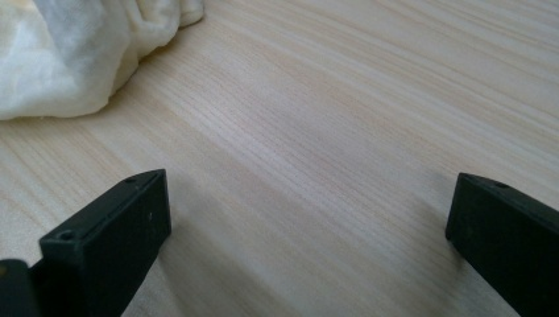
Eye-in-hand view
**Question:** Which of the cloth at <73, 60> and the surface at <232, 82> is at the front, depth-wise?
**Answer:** The cloth at <73, 60>, it seems.

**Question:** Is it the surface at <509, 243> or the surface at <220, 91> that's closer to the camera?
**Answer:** The surface at <509, 243> is closer.

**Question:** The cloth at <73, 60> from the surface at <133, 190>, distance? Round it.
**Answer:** Looks like 7cm.

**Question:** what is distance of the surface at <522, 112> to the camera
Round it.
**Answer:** The surface at <522, 112> sits about 12cm away.

